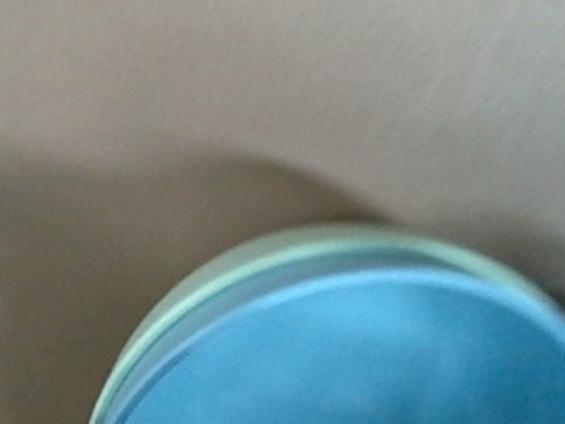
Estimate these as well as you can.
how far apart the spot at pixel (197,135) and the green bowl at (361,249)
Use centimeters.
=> Looks like 6.1 centimeters.
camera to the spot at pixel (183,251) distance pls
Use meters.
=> 0.233 meters or so.
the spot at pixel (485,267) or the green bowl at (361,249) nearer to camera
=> The green bowl at (361,249), I think.
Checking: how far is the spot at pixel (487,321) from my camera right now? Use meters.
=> That's 0.222 meters.
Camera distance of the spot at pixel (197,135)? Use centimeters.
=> That's 22.3 centimeters.
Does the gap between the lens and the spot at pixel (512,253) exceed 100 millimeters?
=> Yes
